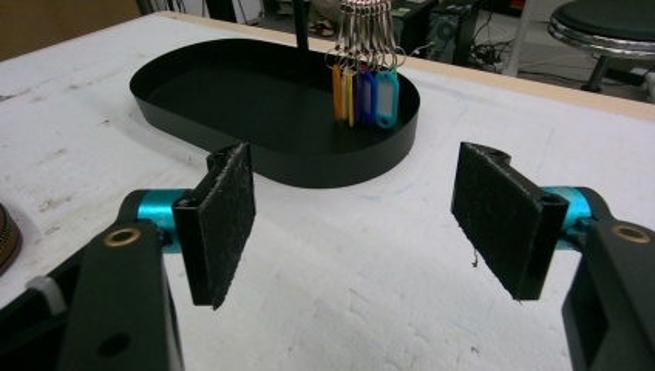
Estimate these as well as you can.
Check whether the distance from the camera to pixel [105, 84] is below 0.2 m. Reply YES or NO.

NO

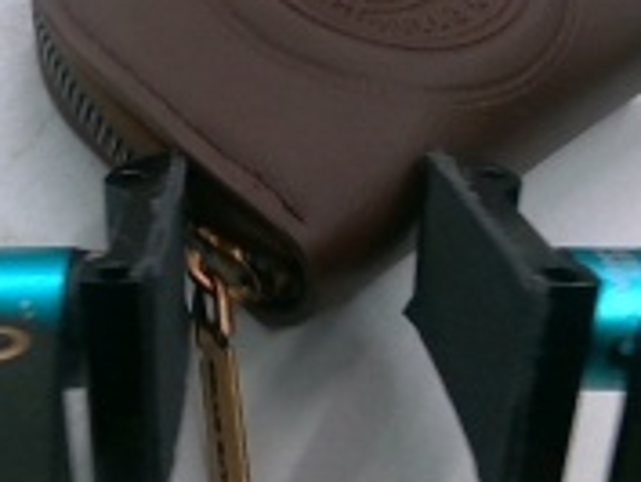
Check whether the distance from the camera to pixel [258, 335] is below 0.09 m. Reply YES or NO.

NO

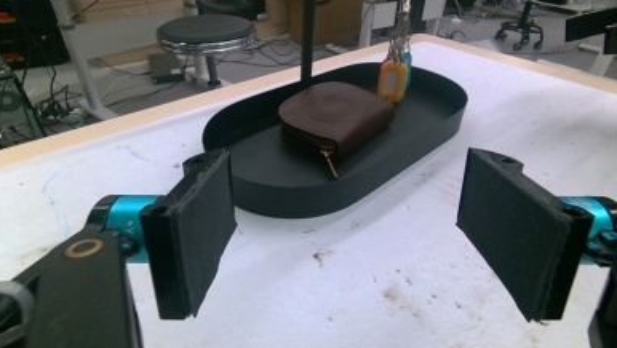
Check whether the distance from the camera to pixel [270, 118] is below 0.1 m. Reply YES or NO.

NO

